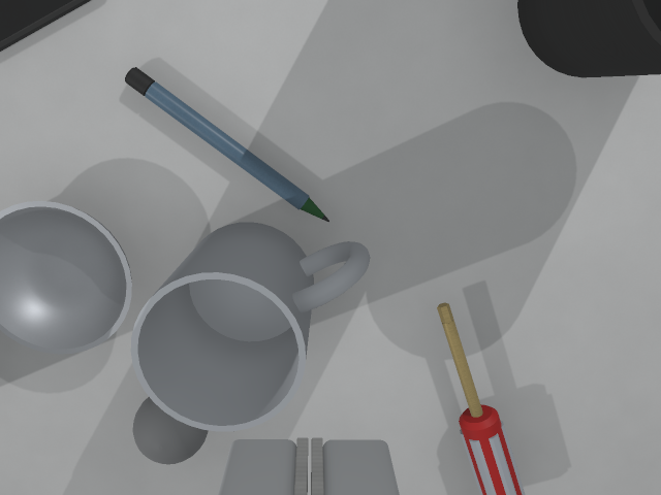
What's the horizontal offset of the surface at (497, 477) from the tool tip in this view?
right: 108 mm
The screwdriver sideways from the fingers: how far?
right: 97 mm
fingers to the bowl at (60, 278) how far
255 mm
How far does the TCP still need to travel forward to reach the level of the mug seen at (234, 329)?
208 mm
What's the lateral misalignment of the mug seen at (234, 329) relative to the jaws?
left: 46 mm
